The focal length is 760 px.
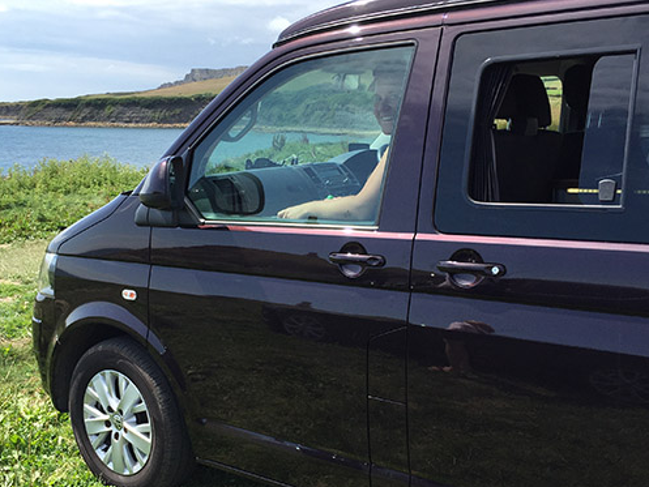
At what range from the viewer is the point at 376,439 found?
2.72m

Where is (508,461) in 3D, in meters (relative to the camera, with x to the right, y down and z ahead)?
(0.59, 0.70, 2.44)

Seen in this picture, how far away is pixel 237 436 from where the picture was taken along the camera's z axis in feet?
10.6

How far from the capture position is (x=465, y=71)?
2607 mm

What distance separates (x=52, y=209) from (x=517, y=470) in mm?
16832

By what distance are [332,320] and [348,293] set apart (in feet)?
0.40

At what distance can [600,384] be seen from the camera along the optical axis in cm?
222

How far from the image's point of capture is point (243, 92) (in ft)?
10.7

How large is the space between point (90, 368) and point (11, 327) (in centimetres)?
319

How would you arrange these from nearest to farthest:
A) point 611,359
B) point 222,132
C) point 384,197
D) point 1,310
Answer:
1. point 611,359
2. point 384,197
3. point 222,132
4. point 1,310

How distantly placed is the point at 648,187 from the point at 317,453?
60.5 inches

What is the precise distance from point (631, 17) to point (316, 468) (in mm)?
1920

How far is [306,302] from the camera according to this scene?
2835mm

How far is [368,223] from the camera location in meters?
2.76

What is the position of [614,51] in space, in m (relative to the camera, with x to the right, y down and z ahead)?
(0.86, -0.57, 2.32)

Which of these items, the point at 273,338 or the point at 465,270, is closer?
the point at 465,270

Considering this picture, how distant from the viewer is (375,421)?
8.86ft

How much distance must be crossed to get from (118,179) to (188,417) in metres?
21.3

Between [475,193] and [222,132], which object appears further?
[222,132]

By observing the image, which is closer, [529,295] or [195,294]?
[529,295]

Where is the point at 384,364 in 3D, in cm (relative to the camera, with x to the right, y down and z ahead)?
(21, 42, 264)

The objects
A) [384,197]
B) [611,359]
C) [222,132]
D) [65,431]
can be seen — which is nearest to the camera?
[611,359]

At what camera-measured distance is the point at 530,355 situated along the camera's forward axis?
2332mm
